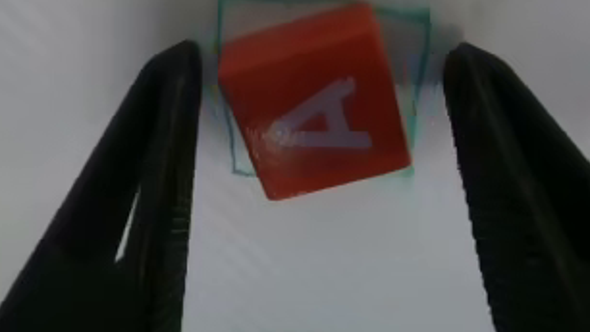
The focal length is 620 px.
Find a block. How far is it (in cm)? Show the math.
Position in the image: (307, 83)
Edges: (290, 23), (334, 183)
Size in the image = sqrt((334 - 290)^2 + (183 - 23)^2) = 166 px
Actual size ≈ 3.2 cm
Depth = focal length * actual size / size in the image = 620 * 3.2 / 166 = 12.0 cm
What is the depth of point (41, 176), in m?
0.138
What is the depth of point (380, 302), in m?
0.154
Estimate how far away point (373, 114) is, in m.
0.112
